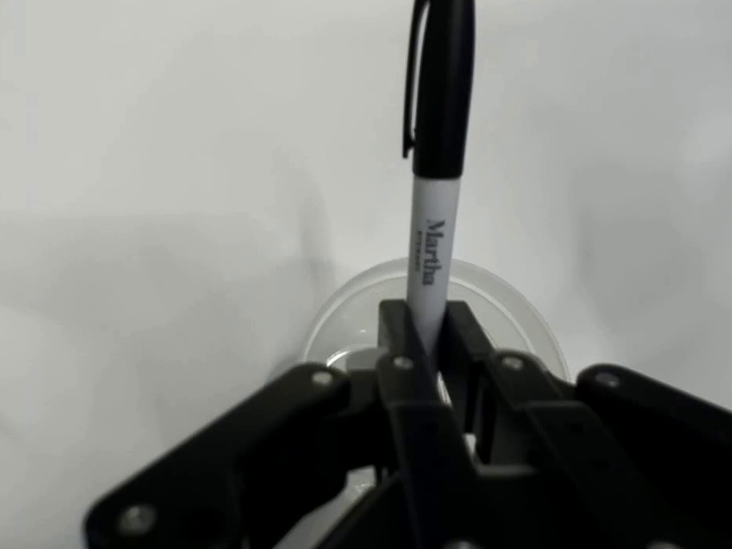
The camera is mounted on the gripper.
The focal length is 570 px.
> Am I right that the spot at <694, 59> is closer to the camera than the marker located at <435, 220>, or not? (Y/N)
N.
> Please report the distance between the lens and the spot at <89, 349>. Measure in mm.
270
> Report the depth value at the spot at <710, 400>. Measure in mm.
333
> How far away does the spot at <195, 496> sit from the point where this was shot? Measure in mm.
86
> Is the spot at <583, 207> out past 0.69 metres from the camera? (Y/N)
N.
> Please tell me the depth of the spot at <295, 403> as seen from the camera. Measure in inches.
4.3
